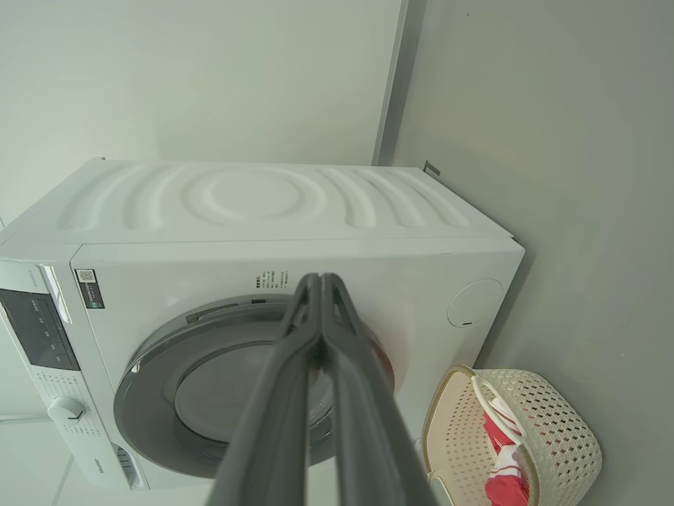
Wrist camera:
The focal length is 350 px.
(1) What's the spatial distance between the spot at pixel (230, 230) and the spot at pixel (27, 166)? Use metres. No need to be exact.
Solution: 0.75 metres
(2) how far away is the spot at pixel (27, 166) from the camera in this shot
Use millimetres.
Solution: 840 millimetres
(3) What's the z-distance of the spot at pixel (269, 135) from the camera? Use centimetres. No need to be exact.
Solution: 95 centimetres
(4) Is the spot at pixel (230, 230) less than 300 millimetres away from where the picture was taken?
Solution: no
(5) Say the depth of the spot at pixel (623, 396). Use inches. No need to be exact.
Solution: 17 inches
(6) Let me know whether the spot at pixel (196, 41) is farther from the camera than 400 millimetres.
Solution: yes
